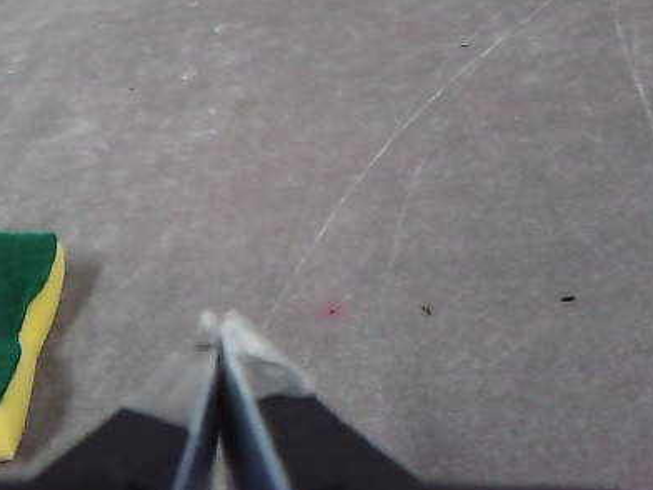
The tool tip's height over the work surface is 12.1 centimeters.
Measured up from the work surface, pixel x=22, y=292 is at 2.5 centimeters.
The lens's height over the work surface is 21.5 centimeters.
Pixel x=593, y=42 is 0.0 centimeters above the work surface.
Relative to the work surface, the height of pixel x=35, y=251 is 3.1 centimeters.
